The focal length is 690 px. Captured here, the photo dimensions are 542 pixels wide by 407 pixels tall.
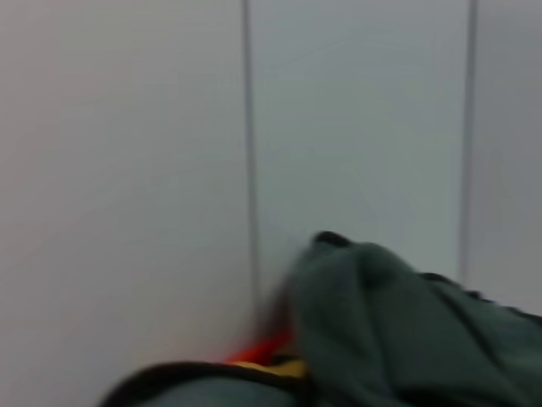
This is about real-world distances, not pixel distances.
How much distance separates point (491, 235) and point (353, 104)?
28.5 centimetres

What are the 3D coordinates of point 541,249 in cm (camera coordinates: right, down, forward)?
(27.6, 4.8, 71.1)

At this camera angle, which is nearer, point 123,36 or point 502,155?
point 123,36

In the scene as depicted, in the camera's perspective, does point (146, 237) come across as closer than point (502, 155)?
Yes

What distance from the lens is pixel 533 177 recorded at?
0.698 metres

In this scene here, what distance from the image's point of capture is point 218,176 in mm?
396

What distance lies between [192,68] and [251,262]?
13.3 centimetres

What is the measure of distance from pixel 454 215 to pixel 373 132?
0.711ft

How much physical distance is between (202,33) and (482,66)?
40.8cm

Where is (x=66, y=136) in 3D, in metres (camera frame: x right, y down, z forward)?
(-0.088, -0.029, 0.299)

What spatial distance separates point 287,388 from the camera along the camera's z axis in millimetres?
313

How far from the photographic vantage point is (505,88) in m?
0.688

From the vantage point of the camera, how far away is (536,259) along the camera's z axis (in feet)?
2.344

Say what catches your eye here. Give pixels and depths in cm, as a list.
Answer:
- dark grey-green fleecy towel (403, 346): 39.2 cm

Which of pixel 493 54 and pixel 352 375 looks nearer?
pixel 352 375

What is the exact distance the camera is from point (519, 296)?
2.384 feet

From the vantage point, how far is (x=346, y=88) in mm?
507

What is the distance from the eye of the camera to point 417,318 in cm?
41.1
